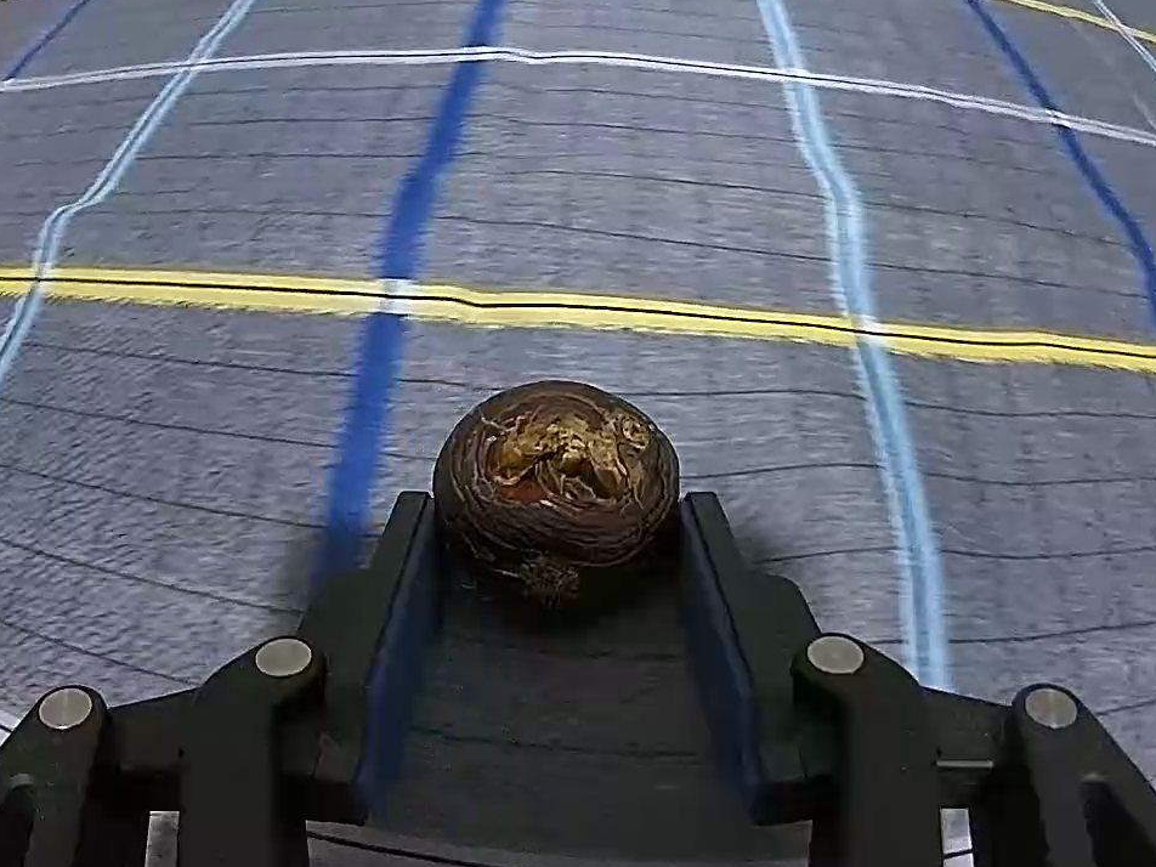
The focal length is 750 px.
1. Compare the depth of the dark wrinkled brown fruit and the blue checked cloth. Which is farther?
The blue checked cloth
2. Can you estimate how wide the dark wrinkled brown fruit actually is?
3.5 centimetres
